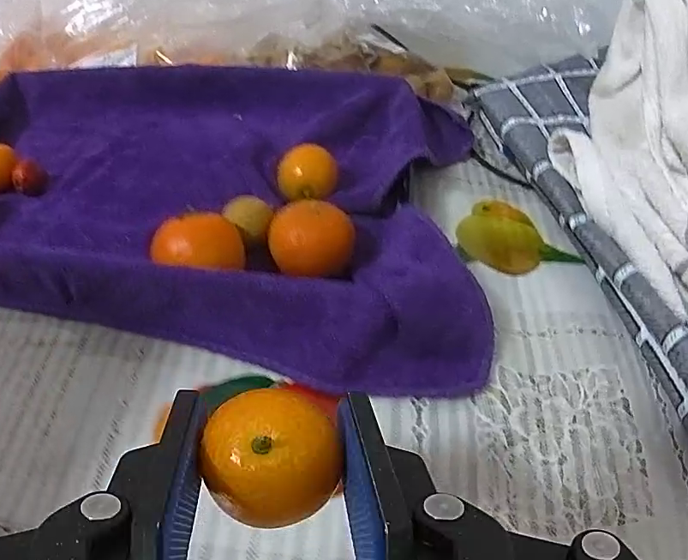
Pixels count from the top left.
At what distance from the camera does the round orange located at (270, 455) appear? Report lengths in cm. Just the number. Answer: 10.0
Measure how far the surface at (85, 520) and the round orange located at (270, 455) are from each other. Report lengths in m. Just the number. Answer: 0.040
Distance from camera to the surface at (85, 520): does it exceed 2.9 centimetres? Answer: Yes.
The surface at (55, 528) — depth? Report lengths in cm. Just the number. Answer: 6.5
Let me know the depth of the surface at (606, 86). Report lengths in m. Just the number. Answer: 0.327
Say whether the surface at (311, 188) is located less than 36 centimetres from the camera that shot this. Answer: Yes.
